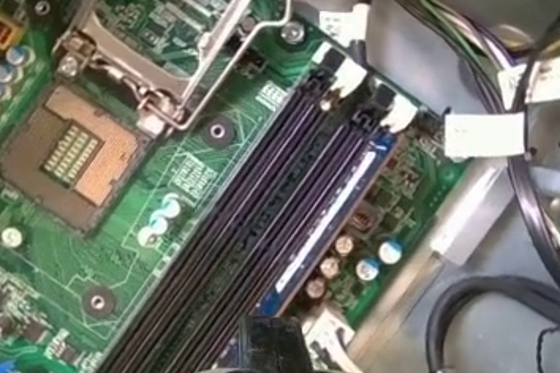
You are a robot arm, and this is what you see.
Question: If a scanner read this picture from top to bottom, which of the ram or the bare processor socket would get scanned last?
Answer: the ram

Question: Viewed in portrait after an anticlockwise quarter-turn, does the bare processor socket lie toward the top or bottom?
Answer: bottom

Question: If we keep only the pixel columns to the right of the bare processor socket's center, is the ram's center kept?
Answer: yes

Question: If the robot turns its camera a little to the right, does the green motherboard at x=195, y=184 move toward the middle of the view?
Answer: no

